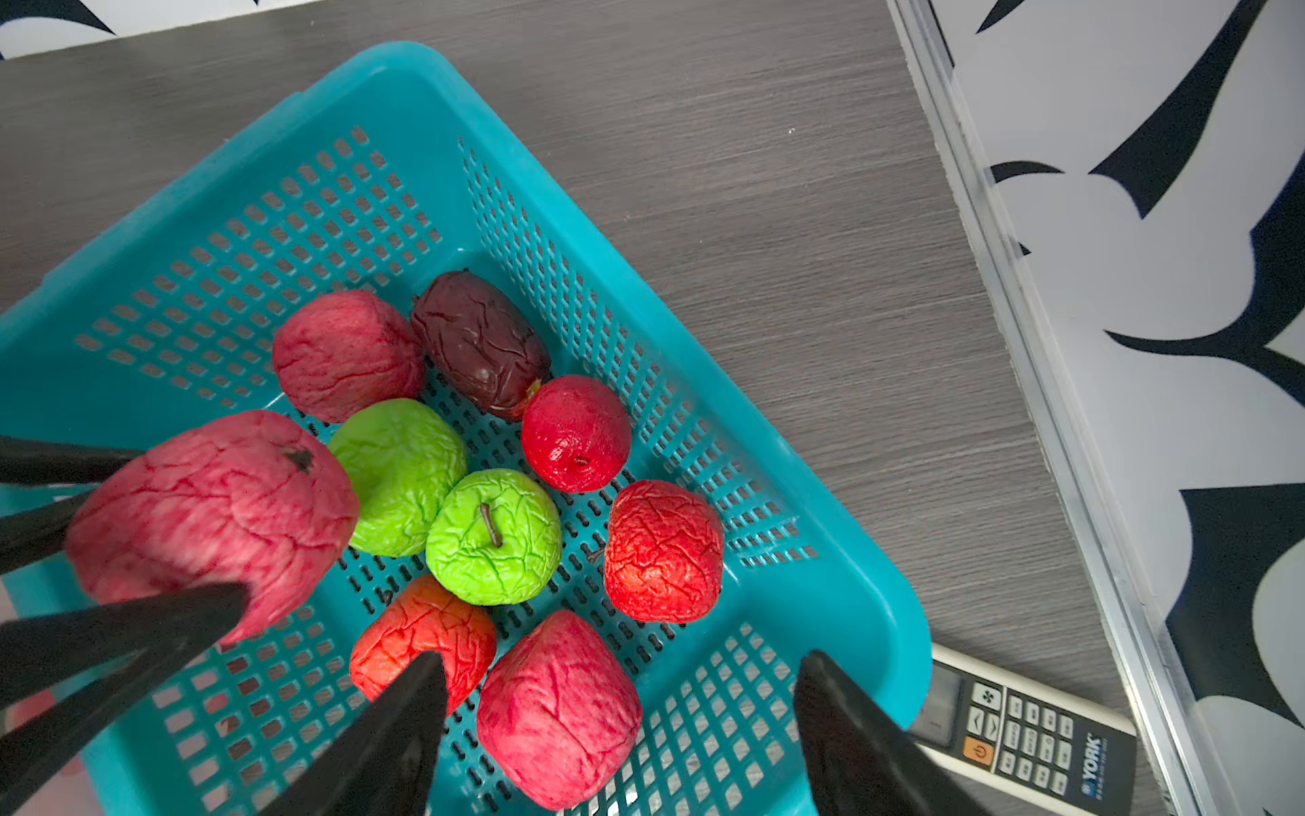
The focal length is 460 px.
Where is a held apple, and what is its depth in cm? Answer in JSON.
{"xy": [212, 508], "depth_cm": 12.5}
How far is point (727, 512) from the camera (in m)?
0.23
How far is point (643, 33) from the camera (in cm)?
34.8
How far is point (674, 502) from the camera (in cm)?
21.6
